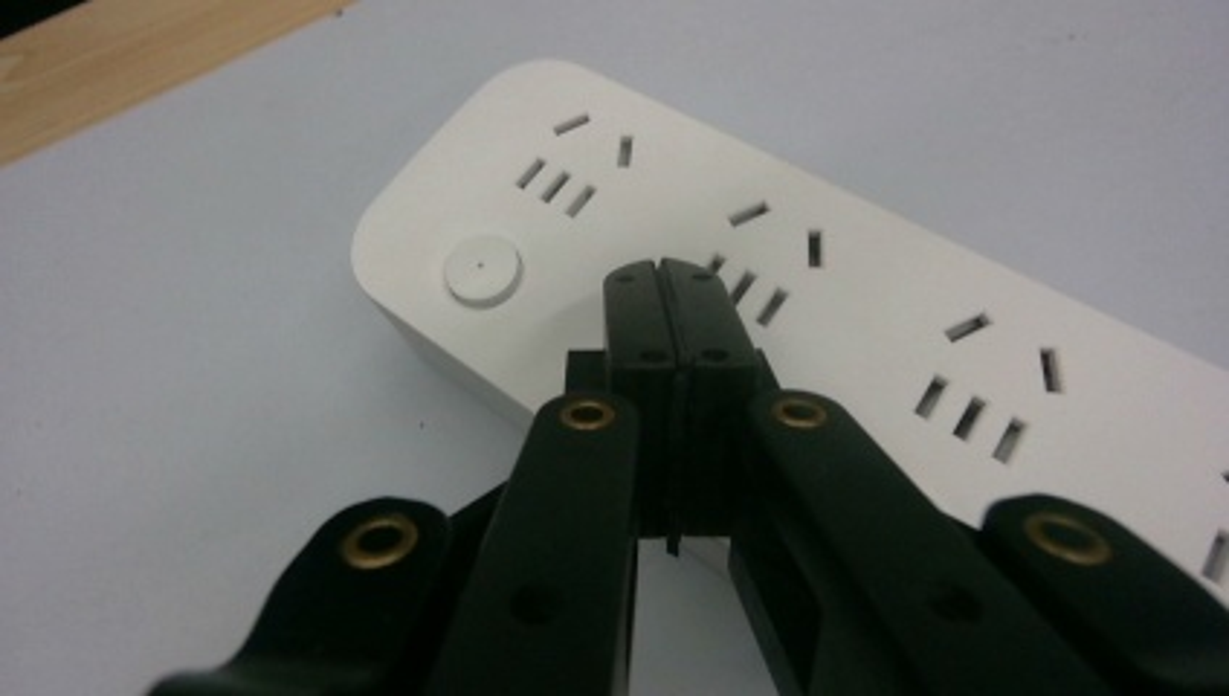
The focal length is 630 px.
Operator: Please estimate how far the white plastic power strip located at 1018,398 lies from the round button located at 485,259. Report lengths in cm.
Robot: 9.3 centimeters
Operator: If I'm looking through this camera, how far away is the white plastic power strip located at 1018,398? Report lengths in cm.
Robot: 9.9 centimeters
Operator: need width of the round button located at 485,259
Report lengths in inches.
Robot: 0.6 inches
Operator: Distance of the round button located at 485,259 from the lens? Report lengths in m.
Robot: 0.118 meters
